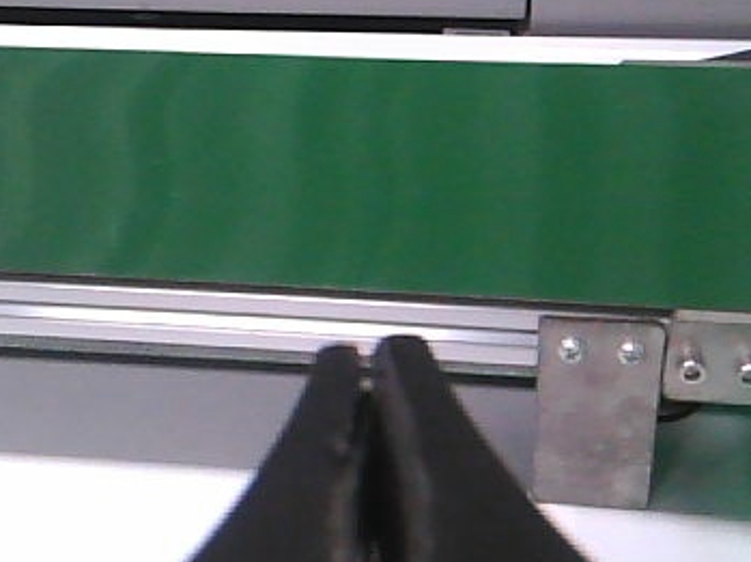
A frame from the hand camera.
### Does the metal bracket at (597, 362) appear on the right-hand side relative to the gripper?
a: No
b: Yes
b: Yes

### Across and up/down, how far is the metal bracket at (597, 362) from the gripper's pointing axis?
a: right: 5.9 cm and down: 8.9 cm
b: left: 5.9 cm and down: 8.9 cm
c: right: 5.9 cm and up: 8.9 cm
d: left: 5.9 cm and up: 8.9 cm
a: right: 5.9 cm and down: 8.9 cm

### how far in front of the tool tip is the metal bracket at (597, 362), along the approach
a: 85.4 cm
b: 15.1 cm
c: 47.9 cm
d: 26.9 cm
b: 15.1 cm

